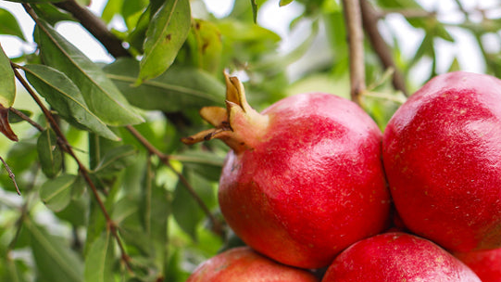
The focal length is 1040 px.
Who's closer to the camera, the tree branch at (350, 19) or the cluster of pomegranate? The cluster of pomegranate is closest.
I want to know how far the thin twig at (79, 163) is from the camera. No need to be exact. Close to 52 cm.
Tell me the distance from the viewpoint to the spot at pixel (331, 241). No need to be exact. 51 cm from the camera.
How far are the spot at pixel (331, 241) and the cluster of pomegranate at (370, 274) from each other? No need to be exact. Approximately 4 cm.
Tell me how far into the scene the spot at pixel (445, 231) sits, measured from the camera. No need to be exact. Approximately 50 cm.
How long would a straight line from the tree branch at (350, 19) to the thin twig at (79, 163) be? No need to be exact. 19 cm or so.
